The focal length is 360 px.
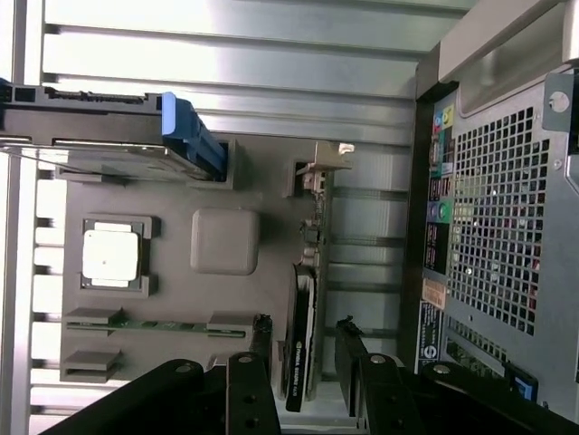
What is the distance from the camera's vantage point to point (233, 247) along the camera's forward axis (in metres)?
0.155

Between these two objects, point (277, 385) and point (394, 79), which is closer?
point (277, 385)

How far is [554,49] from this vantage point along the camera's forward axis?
16.7 centimetres

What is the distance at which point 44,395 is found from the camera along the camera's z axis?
0.302 m

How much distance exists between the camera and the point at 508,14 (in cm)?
17.2

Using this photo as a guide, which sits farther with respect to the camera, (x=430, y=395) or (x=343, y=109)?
(x=343, y=109)

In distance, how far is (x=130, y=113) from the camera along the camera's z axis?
144 mm

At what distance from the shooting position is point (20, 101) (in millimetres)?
143

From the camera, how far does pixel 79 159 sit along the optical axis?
0.183m

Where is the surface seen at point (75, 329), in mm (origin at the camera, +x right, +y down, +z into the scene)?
(-163, 82, 269)

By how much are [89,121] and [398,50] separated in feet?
0.841

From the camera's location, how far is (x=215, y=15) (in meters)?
0.295

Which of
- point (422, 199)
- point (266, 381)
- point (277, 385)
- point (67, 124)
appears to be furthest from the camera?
point (422, 199)

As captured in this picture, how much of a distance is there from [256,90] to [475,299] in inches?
8.93

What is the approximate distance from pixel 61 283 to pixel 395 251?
285mm

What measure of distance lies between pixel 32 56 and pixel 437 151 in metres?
0.338

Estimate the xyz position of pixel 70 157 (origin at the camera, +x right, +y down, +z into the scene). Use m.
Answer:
(-0.107, -0.031, 0.172)
